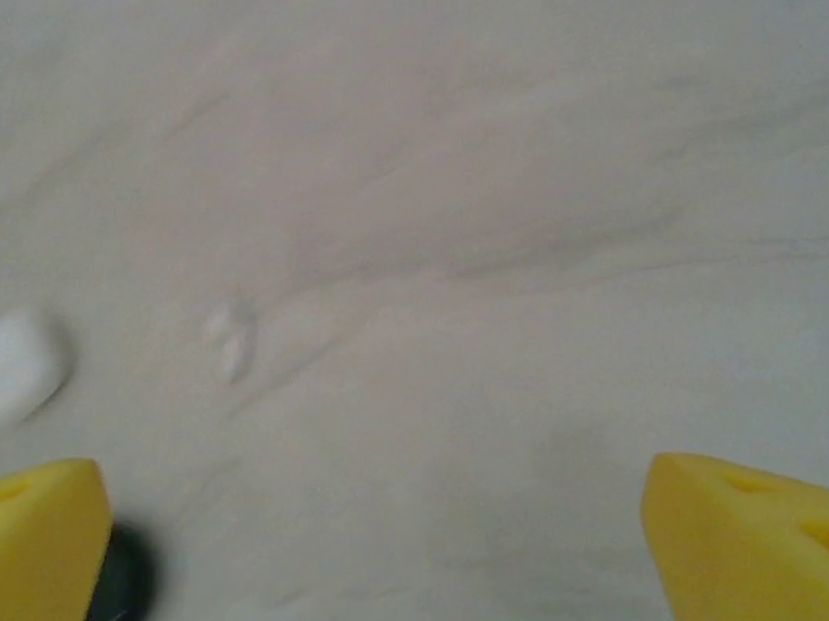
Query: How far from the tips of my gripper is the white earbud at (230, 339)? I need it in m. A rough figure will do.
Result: 0.19 m.
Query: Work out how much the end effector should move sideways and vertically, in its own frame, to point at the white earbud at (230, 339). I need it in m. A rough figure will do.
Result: 0.06 m left, then 0.08 m down.
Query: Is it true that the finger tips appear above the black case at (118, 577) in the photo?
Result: Yes.
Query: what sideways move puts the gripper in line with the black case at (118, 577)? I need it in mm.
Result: 96 mm left.
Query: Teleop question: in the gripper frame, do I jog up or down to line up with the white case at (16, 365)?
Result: Down.
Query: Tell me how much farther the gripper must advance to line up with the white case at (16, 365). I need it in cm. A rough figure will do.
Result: 17 cm.
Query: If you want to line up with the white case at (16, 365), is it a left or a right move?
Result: Left.
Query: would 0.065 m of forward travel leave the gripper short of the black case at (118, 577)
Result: Yes.
